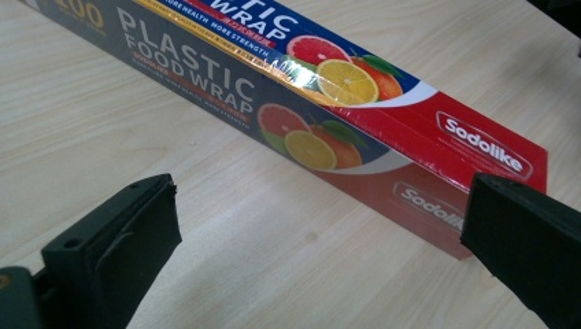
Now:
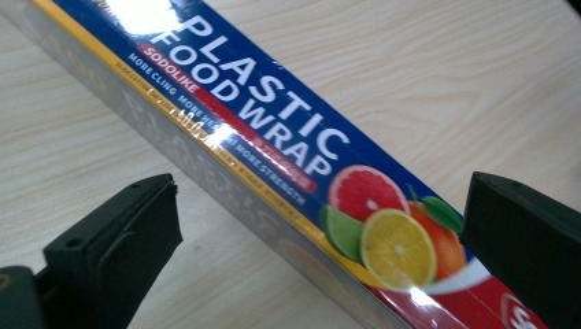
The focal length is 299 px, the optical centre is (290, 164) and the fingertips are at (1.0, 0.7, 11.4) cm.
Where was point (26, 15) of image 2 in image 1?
out of view
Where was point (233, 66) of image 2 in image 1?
out of view
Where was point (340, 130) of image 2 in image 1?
[290, 16]
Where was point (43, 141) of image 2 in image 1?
[51, 77]
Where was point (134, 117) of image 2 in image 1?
[128, 42]
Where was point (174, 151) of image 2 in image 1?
[164, 64]
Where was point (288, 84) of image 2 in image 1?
out of view
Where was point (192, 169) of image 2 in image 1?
[180, 76]
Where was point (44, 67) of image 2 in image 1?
[47, 27]
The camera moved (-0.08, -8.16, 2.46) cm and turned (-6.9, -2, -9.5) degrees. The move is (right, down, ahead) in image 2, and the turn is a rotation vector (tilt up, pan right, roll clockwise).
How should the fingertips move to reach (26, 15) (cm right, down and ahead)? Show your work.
Same point in image 1: out of view, so can't triangulate
Estimated depth ≈ 13.4 cm
Right of the camera = (x - centre x) · depth / focal length = (26 - 290) · 13.4 / 299 = -11.8 cm
Down from the camera = (y - centre y) · depth / focal length = (15 - 164) · 13.4 / 299 = -6.7 cm
Offset = (right, down, depth) - fingertips = (-11.8, -6.7, 13.4) - (1.0, 0.7, 11.4) = (-12.8, -7.4, 2.0) cm
Between the fingers? no
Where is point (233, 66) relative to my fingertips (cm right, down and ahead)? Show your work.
Same point in image 1: out of view, so can't triangulate
Estimated depth ≈ 11.9 cm
Right of the camera = (x - centre x) · depth / focal length = (233 - 290) · 11.9 / 299 = -2.3 cm
Down from the camera = (y - centre y) · depth / focal length = (66 - 164) · 11.9 / 299 = -3.9 cm
Offset = (right, down, depth) - fingertips = (-2.3, -3.9, 11.9) - (1.0, 0.7, 11.4) = (-3.3, -4.6, 0.5) cm
Between the fingers? no
